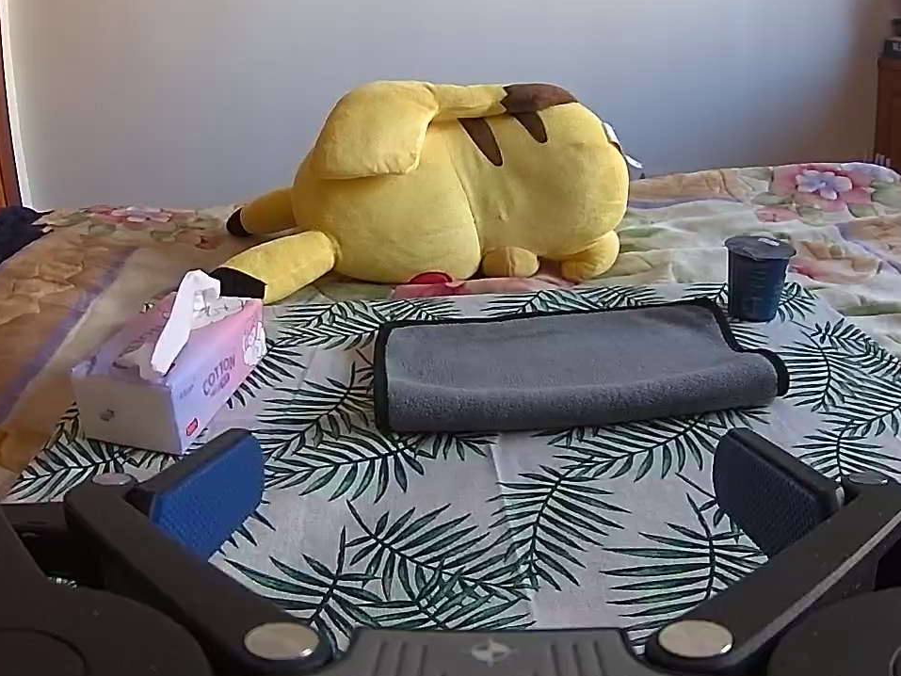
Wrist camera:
Question: The dark blue cup at column 758, row 276 doesn't move. Which way, right or left, does the grey towel at column 572, row 370 need to travel in the image to reach it?
Answer: right

Question: If the robot picked up the dark blue cup at column 758, row 276, which horizontal direction would it need to carry it to reach the yellow plush toy at column 459, row 196?
Answer: left

Question: In the picture, would the leaf-print cloth at column 488, row 525 be moved right or left to get to the tissue box at column 172, row 375?
Answer: left

